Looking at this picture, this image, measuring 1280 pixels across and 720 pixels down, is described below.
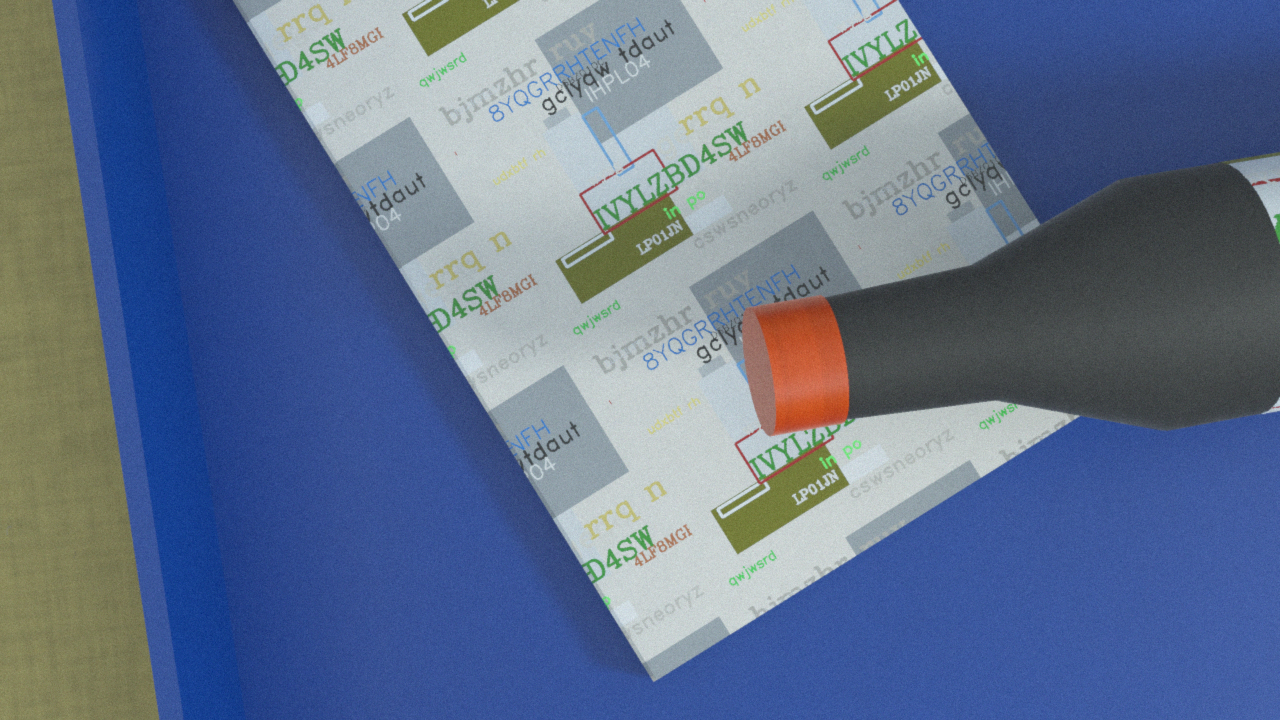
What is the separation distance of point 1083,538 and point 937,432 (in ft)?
0.159

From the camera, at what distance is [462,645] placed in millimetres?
580

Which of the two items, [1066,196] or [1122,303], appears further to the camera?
[1066,196]

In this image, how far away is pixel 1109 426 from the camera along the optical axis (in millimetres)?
583

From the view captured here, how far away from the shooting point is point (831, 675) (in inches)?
22.82

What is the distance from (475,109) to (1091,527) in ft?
0.619

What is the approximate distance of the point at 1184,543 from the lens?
1.907ft

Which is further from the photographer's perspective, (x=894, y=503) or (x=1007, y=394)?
(x=894, y=503)

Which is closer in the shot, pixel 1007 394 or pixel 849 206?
pixel 1007 394

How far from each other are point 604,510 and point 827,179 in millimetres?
100

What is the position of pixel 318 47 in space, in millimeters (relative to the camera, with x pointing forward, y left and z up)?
(577, 81, 79)

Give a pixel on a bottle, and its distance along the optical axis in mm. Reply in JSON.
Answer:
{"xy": [1057, 317], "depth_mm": 512}

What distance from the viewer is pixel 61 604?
1.917 feet

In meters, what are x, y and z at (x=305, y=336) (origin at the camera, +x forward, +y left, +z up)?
(0.585, 0.086, 0.006)

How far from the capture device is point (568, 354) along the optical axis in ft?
1.877

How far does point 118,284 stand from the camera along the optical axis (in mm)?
514

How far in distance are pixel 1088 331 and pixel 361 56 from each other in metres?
0.196

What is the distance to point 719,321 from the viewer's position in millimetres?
572
